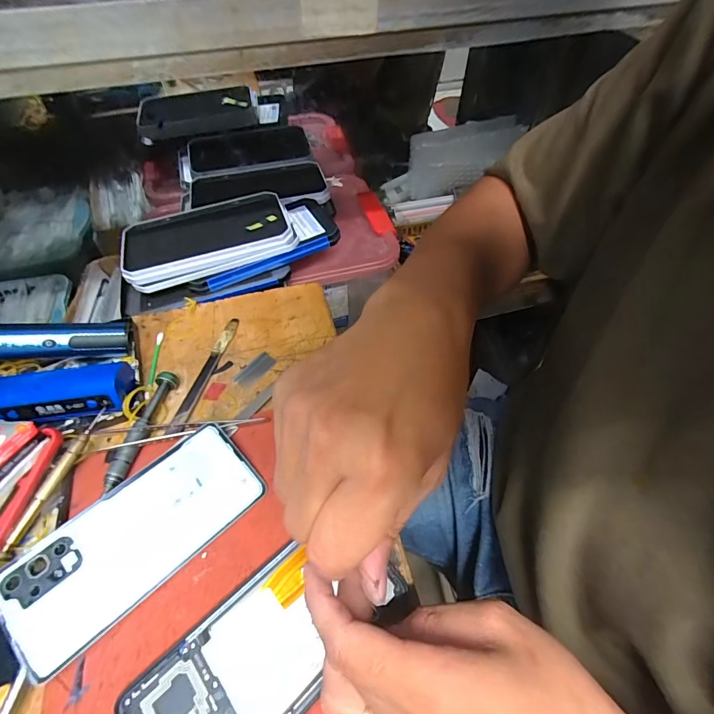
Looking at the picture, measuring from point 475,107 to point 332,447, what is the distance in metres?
0.874

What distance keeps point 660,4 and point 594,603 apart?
443 millimetres

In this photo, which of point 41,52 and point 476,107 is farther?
point 476,107

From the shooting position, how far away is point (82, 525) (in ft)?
0.826

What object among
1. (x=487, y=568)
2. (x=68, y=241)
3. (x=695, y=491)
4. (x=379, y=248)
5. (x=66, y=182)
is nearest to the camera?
(x=695, y=491)

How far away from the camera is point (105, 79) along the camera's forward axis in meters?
0.239

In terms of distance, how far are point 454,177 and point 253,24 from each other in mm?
418

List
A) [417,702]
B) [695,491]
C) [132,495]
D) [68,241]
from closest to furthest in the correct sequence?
[417,702] → [695,491] → [132,495] → [68,241]

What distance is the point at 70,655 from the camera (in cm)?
21.9

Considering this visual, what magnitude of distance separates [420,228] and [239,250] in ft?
1.193

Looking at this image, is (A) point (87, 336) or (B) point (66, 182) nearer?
(A) point (87, 336)

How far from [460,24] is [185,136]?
45.0 centimetres

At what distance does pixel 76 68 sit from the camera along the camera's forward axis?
8.98 inches

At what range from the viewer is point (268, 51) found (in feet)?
0.820

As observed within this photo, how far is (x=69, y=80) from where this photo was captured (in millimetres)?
234

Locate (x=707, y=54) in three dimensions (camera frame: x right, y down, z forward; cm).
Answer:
(17.8, -15.4, 19.8)

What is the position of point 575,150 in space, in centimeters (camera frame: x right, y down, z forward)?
(15.4, -14.6, 27.6)

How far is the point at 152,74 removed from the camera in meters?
0.243

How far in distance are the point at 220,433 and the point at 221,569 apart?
0.300 feet

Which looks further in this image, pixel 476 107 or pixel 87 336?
pixel 476 107

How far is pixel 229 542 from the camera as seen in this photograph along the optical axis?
0.858ft

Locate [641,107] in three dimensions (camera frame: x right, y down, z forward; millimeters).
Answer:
(166, -145, 227)

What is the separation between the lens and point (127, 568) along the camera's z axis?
24.6 cm
